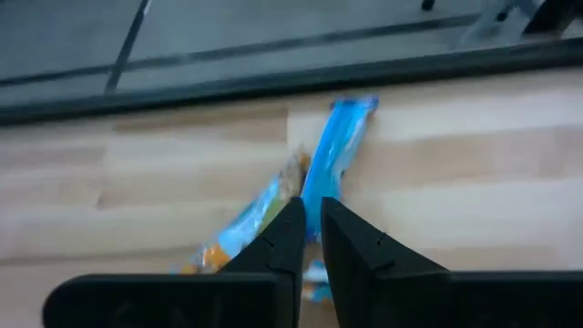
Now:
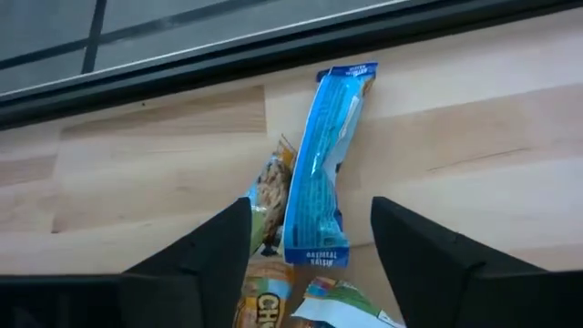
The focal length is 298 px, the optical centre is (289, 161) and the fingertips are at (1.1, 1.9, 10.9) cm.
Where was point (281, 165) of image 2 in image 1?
[299, 165]
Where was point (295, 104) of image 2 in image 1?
[309, 122]
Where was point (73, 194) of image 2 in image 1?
[119, 179]
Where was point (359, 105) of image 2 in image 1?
[362, 128]
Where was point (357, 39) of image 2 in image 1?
[364, 81]
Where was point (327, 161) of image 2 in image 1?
[334, 168]
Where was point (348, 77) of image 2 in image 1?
[355, 107]
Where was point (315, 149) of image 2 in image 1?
[326, 158]
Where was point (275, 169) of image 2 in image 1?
[294, 168]
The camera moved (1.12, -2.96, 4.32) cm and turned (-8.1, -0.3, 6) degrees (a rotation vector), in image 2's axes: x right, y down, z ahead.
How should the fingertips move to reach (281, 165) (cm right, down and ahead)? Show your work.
In image 1: (299, 165)
Lens distortion: small
Without the rotation = (299, 165) rotated by (8.1, 0.3, -6) degrees = (299, 122)
Parallax in y = 122 - 165 = -43 px
Pixels from centre = 122 - 161 = -39 px
Depth = (focal length * move down - pixels from centre * move ahead) / parallax = (298 * (-2.96) - (-39) * 4.32) / (-43) = (-882.08 - (-168.48)) / (-43) = -713.6 / (-43) = 16.6 cm
Right of the camera = (x - centre x) * depth / focal length = (281 - 289) * 16.6 / 298 = -0.4 cm
Down from the camera = (y - centre y) * depth / focal length = (165 - 161) * 16.6 / 298 = 0.2 cm
From the fingertips = (right, down, depth) - fingertips = (-0.4, 0.2, 16.6) - (1.1, 1.9, 10.9) = (-1.5, -1.7, 5.7) cm
Between the fingers? no
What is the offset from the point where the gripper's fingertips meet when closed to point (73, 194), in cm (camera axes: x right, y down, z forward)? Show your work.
In image 1: (119, 179)
Lens distortion: small
Without the rotation = (119, 179) rotated by (8.1, 0.3, -6) degrees = (122, 154)
Parallax in x = 122 - 73 = 49 px
Pixels from centre = 122 - 289 = -167 px
Depth = (focal length * move right - pixels from centre * move ahead) / parallax = (298 * 1.12 - (-167) * 4.32) / 49 = (333.76 - (-721.44)) / 49 = 1055.2 / 49 = 21.5 cm
Right of the camera: about -15.8 cm
Down from the camera: about 2.4 cm
From the fingertips = (right, down, depth) - fingertips = (-15.8, 2.4, 21.5) - (1.1, 1.9, 10.9) = (-16.9, 0.5, 10.6) cm
Between the fingers? no
